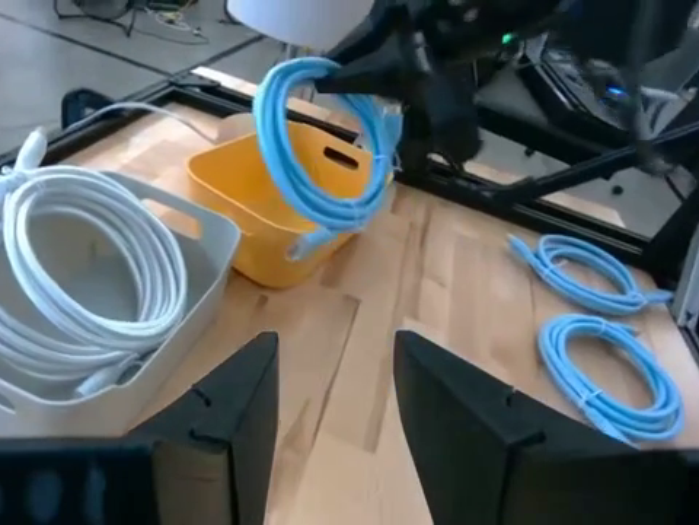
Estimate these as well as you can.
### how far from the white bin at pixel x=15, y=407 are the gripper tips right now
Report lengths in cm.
~20.5 cm

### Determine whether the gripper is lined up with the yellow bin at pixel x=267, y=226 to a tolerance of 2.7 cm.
no

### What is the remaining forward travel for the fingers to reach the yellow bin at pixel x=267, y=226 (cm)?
~28.2 cm

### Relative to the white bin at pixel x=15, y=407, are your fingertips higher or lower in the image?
higher

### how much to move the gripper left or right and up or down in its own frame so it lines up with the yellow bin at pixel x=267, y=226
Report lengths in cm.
left by 3.4 cm / down by 4.6 cm

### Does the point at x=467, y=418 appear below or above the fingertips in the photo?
below

